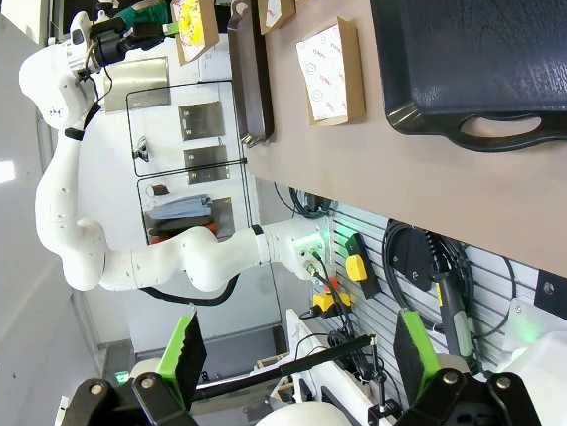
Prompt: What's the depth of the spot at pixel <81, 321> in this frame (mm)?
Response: Its depth is about 3976 mm.

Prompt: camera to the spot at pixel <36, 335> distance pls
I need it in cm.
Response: Estimated at 263 cm.

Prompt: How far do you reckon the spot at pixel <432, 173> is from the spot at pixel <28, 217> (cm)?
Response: I'd say 380 cm.

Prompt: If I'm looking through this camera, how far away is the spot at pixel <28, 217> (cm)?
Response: It's about 301 cm away.

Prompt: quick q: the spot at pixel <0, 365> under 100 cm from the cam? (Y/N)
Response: N.

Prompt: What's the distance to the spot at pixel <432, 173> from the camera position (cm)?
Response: I'd say 36 cm.

